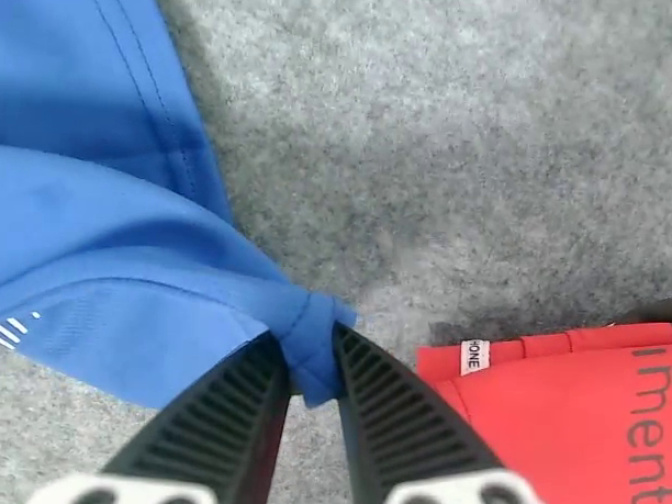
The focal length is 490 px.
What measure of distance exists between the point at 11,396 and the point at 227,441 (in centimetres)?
16.6

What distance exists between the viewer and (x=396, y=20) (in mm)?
176

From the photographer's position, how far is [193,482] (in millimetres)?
80

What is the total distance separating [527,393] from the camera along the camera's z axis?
0.542ft

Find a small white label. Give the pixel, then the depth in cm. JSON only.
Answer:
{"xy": [474, 357], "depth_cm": 18.2}

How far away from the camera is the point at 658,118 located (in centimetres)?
18.7

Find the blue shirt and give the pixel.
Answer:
[111, 260]

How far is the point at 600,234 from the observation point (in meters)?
0.198

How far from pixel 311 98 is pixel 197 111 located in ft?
0.133

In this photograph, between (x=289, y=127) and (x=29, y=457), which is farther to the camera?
(x=29, y=457)

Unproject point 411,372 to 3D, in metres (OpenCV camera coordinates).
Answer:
(0.017, 0.027, 0.108)

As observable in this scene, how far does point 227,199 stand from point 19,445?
0.464 feet

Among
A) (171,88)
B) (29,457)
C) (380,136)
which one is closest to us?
(171,88)

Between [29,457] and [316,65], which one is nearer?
[316,65]

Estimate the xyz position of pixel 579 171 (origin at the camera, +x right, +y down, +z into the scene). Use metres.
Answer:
(0.095, -0.031, 0.191)

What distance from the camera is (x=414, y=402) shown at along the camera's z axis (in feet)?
0.325

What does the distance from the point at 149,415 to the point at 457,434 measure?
0.164 metres

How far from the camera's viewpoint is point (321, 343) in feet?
0.414

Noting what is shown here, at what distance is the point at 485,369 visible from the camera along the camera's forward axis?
0.172 meters
